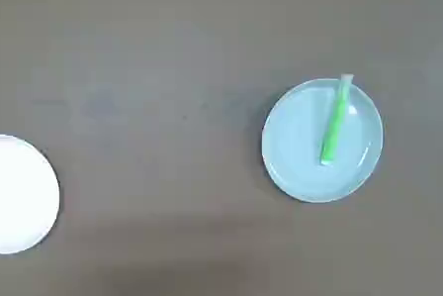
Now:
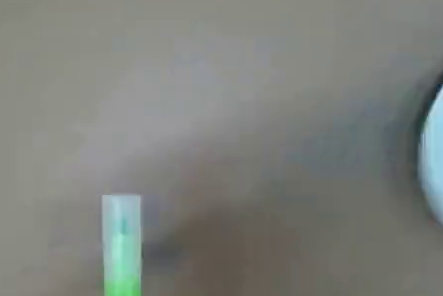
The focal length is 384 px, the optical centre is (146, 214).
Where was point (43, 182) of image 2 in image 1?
[59, 60]
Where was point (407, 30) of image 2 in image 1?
[284, 59]
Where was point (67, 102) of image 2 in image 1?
[92, 19]
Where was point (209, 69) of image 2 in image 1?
[177, 35]
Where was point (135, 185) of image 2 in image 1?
[113, 84]
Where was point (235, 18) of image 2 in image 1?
[202, 14]
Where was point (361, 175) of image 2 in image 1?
[236, 127]
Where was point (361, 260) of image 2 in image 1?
[220, 175]
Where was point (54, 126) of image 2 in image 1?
[79, 30]
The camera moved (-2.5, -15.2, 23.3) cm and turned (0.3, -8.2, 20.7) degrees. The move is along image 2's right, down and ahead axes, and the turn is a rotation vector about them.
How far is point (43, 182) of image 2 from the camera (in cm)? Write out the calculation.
Match in image 1: (59, 60)
Lens distortion: small
With the camera's turn undone = (59, 60) rotated by (-0.3, 8.2, -20.7) degrees = (68, 97)
Disparity in y = 97 - 182 = -85 px
Pixels from centre = 97 - 214 = -117 px
Depth = (focal length * move down - pixels from centre * move ahead) / disparity = (384 * (-15.2) - (-117) * 23.3) / (-85) = (-5836.8 - (-2726.1)) / (-85) = -3110.7 / (-85) = 36.6 cm
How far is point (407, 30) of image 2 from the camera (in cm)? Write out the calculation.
Match in image 1: (284, 59)
Lens distortion: small
With the camera's turn undone = (284, 59) rotated by (-0.3, 8.2, -20.7) degrees = (279, 2)
Disparity in x = 279 - 407 = -128 px
Pixels from centre = 279 - 146 = 133 px
Depth = (focal length * move right - pixels from centre * move ahead) / disparity = (384 * (-2.5) - 133 * 23.3) / (-128) = (-960 - 3098.9) / (-128) = -4058.9 / (-128) = 31.7 cm
